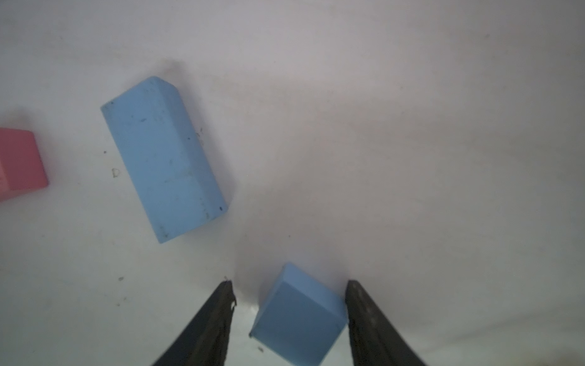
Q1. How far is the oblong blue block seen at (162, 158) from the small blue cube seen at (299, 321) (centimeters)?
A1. Roughly 8.4 centimeters.

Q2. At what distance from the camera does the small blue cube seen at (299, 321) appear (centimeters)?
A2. Roughly 8.9 centimeters.

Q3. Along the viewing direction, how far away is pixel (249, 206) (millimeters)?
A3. Roughly 99 millimeters.

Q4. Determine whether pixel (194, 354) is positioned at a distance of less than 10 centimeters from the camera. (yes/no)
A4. Yes.

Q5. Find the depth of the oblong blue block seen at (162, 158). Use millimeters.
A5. Roughly 85 millimeters.

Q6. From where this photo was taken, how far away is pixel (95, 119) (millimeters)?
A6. Roughly 98 millimeters.

